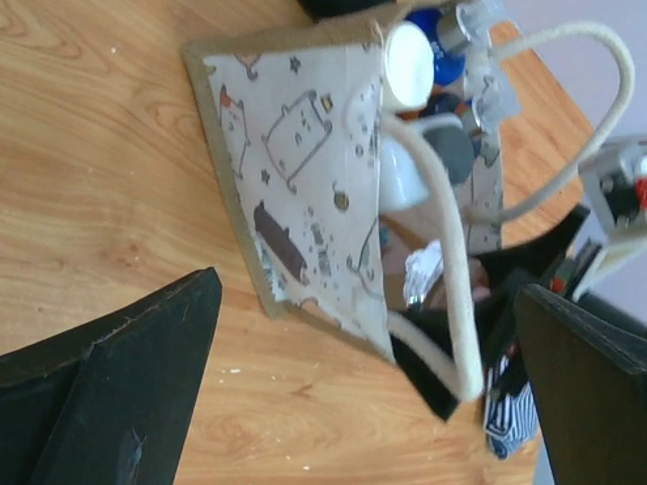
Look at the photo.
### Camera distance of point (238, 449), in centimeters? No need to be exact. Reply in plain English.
The camera is separated from point (238, 449) by 41 centimeters.

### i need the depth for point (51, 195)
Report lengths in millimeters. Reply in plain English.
Along the camera's viewing axis, point (51, 195) is 315 millimeters out.

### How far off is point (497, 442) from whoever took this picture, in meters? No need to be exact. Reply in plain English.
Measured from the camera, point (497, 442) is 0.65 meters away.

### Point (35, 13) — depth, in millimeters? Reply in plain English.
The camera is separated from point (35, 13) by 303 millimeters.

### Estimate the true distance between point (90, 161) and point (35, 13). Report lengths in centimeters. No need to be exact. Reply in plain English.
The distance separating point (90, 161) and point (35, 13) is roughly 9 centimeters.

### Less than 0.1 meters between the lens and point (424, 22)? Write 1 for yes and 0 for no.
0

